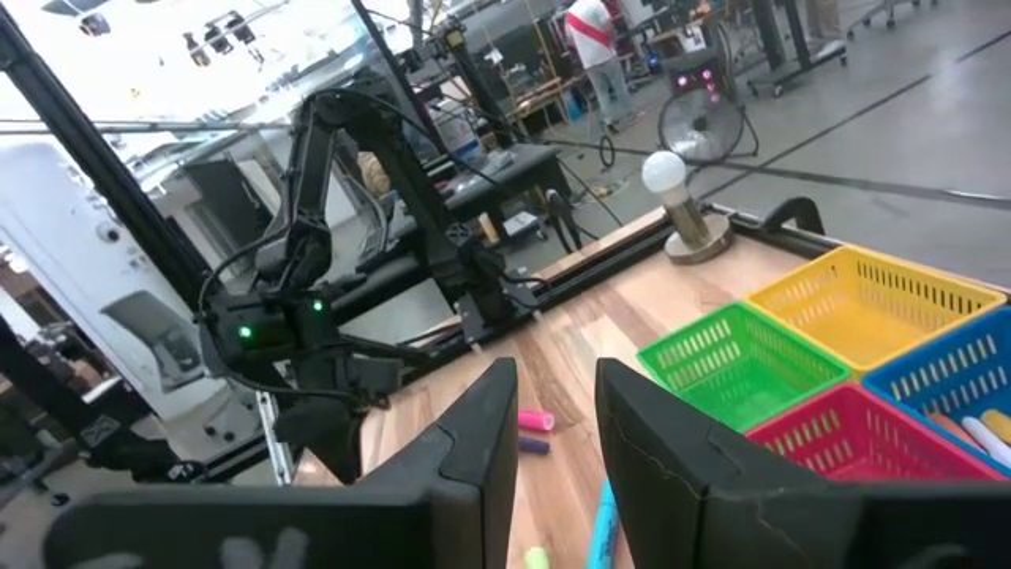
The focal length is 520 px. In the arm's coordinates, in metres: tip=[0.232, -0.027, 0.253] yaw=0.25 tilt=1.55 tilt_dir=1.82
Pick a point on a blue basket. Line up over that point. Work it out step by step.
Blue basket: at (950, 378)
Where the gripper would land: below the image
Offset right in the image: about 0.217 m
Offset up in the image: about 0.205 m
Image right, in the arm's axes = (cos(yaw), sin(yaw)) = (cos(0.25), sin(0.25)) = (0.969, 0.247)
Image up, in the arm's axes = (-sin(yaw), cos(yaw)) = (-0.247, 0.969)
Move = offset right * image right + offset up * image up = 0.217 * (0.969, 0.247) + 0.205 * (-0.247, 0.969) = (0.160, 0.252) m
New position = tip + move = (0.232, -0.027) + (0.160, 0.252) = (0.392, 0.225) m
Distance to move = sqrt(0.160^2 + 0.252^2) = 0.299 m
Lined up already (within 0.02 m)? 0.299 >= 0.02, so no
